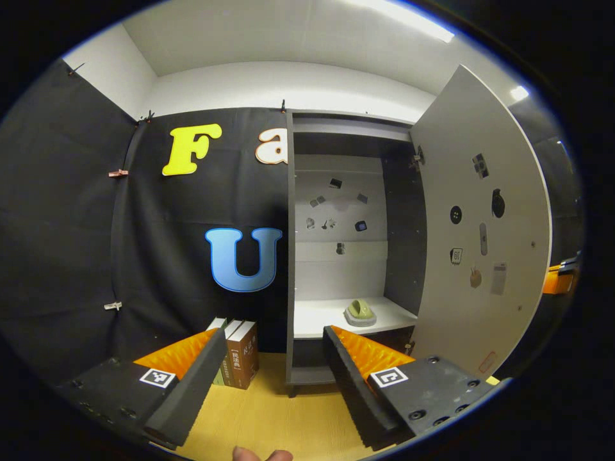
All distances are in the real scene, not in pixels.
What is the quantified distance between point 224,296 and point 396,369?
87.2 centimetres

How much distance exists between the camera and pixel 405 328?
1.638 feet

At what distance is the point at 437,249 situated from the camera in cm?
43.5

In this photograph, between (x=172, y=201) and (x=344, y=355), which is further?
(x=172, y=201)

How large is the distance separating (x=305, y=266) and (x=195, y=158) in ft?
2.409

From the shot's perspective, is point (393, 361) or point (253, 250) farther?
point (253, 250)

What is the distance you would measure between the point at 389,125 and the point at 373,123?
56 mm

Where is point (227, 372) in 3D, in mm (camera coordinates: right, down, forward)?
(-226, 515, 461)

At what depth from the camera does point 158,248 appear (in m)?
0.709

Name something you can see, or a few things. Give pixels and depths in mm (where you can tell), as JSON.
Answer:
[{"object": "cabinet", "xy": [353, 192], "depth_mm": 787}, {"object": "wooden table", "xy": [275, 416]}]

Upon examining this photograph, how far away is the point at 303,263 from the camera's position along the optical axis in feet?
2.420

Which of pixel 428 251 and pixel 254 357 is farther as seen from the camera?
pixel 254 357

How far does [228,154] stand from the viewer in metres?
0.838

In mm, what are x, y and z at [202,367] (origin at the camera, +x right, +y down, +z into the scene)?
(-56, 91, 82)

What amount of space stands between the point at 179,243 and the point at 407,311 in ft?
3.018

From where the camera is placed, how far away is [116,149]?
57.3 centimetres

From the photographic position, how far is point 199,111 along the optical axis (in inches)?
31.66

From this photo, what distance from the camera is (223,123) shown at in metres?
0.838
